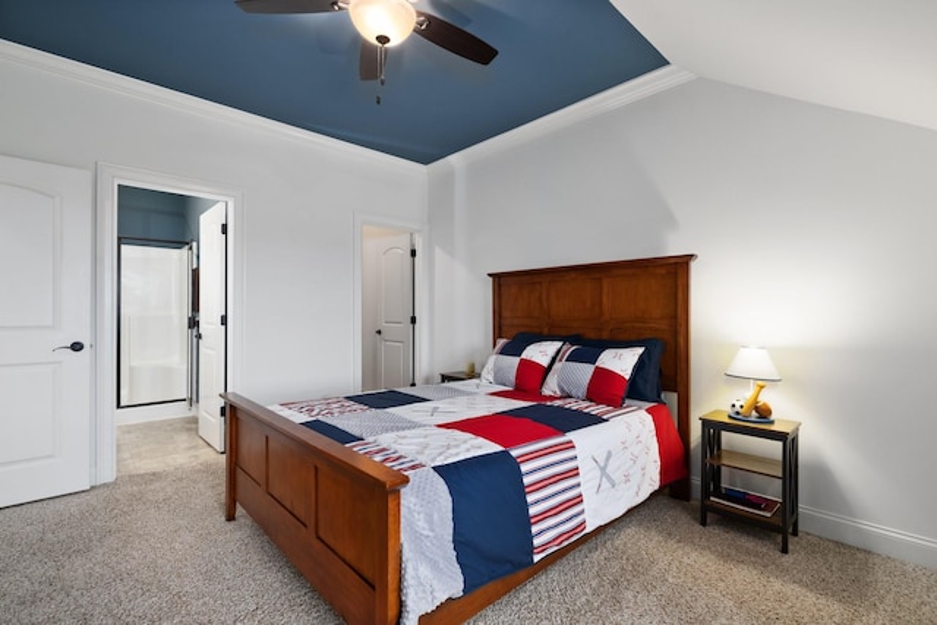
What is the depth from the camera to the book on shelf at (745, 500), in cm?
248.6
